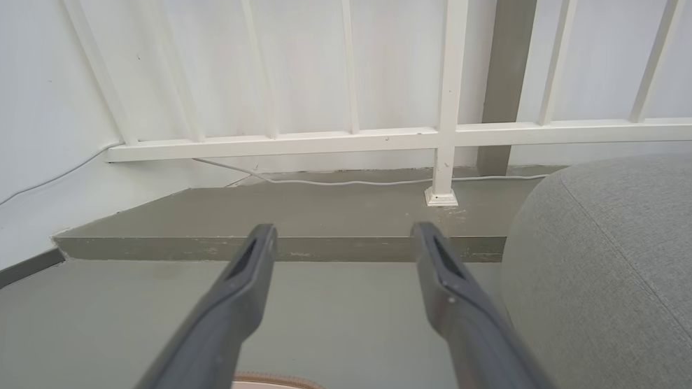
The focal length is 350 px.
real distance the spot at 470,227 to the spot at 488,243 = 5.0 cm.
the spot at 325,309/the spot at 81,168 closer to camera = The spot at 325,309.
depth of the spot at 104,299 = 76.3 cm.
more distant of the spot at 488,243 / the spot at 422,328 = The spot at 488,243.
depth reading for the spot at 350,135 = 80.0 cm.
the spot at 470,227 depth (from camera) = 77.2 cm.
